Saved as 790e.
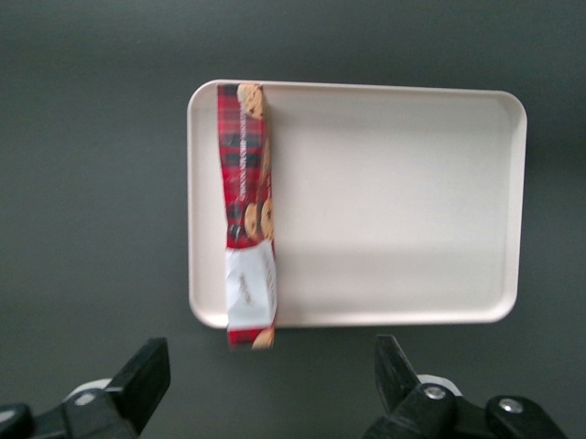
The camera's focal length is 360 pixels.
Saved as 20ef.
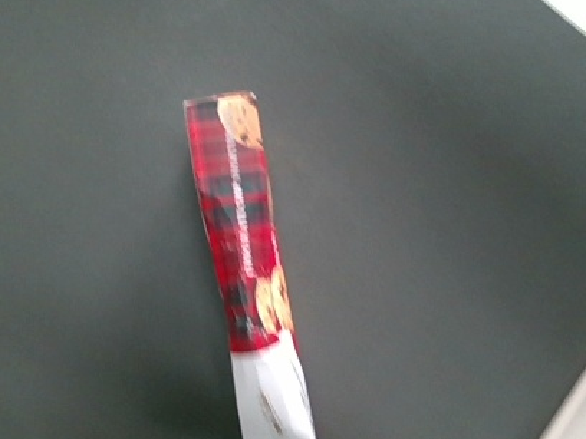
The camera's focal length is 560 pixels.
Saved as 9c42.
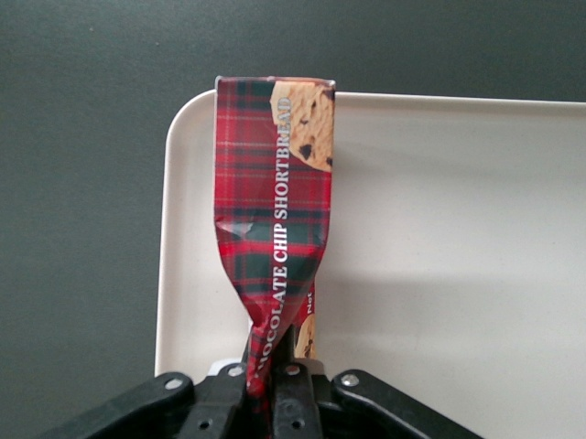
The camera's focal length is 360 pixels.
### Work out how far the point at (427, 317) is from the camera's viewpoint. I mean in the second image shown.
The point at (427, 317) sits about 15.5 in away.

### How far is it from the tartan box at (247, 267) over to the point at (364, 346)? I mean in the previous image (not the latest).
That's roughly 5.0 in.

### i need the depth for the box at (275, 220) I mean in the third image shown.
Depth: 4.4 in.

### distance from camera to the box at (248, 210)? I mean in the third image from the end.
About 11.6 in from the camera.

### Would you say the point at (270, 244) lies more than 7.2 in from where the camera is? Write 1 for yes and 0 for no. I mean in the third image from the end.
1

